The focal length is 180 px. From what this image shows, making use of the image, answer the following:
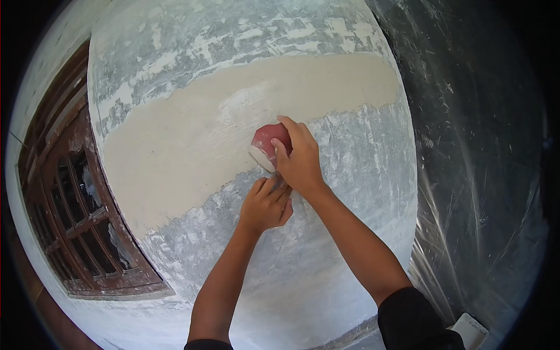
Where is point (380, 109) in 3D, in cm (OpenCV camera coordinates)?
(27.8, -19.3, 41.2)

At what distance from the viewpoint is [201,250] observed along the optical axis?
0.391m

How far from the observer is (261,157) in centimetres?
35.8

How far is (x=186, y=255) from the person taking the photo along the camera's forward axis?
38.4 cm

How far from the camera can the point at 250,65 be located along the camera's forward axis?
322 millimetres

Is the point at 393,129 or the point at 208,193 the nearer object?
the point at 208,193

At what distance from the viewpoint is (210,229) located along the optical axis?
0.384 meters

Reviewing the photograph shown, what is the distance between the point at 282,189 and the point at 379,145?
30.0 cm

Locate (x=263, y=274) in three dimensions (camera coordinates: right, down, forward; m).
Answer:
(-0.043, 0.264, 0.445)

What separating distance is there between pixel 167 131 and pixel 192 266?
344 mm

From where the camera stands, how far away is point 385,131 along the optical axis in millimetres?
429

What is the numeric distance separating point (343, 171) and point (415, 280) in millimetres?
1087

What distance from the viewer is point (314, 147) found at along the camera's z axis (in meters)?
0.293

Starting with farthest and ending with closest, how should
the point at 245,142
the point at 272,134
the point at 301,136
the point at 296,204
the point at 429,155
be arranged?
1. the point at 429,155
2. the point at 296,204
3. the point at 245,142
4. the point at 272,134
5. the point at 301,136

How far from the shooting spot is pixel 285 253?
1.456 feet

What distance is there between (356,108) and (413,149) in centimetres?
28.0

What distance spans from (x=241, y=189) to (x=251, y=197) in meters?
0.045

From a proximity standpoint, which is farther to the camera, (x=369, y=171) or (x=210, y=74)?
(x=369, y=171)

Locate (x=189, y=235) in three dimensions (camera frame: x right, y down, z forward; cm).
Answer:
(-21.5, 13.5, 37.5)

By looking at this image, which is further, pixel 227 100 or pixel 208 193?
pixel 208 193

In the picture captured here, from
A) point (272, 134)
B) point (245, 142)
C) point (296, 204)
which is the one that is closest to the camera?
point (272, 134)

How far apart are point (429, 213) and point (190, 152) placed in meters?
0.892

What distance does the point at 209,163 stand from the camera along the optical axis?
13.94 inches
